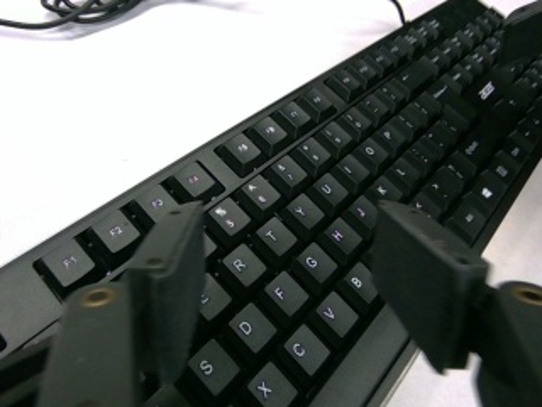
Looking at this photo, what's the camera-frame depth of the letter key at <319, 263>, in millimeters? approx. 151 mm
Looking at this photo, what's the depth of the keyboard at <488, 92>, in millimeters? approx. 251 mm
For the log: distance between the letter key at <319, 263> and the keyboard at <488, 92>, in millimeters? approx. 195 mm
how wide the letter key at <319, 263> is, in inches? approx. 0.6 in
